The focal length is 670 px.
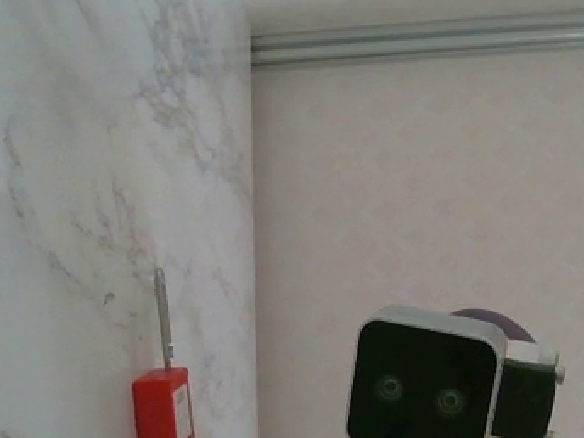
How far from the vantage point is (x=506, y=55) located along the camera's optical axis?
33.09 inches

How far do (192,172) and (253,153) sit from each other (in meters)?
0.337

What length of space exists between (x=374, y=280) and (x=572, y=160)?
28.2 cm

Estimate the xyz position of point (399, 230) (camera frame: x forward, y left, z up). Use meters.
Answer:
(0.801, -0.131, -0.014)

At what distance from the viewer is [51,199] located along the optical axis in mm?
280

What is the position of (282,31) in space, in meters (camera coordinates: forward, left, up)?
(0.853, 0.011, 0.232)

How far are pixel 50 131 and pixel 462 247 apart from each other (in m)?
0.593

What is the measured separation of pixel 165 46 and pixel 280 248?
1.263 feet

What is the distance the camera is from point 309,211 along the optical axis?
32.24 inches

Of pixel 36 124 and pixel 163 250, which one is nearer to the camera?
pixel 36 124

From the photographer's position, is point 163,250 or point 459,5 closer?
point 163,250

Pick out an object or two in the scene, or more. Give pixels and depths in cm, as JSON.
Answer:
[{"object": "red lock", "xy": [163, 415], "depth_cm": 35.0}]

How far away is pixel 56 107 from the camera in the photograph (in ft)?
0.956

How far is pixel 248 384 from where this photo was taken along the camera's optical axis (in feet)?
2.198

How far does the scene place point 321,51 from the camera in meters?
0.852

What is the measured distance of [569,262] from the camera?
0.768 m

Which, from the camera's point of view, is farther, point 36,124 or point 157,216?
point 157,216

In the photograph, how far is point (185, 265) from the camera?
0.471 meters
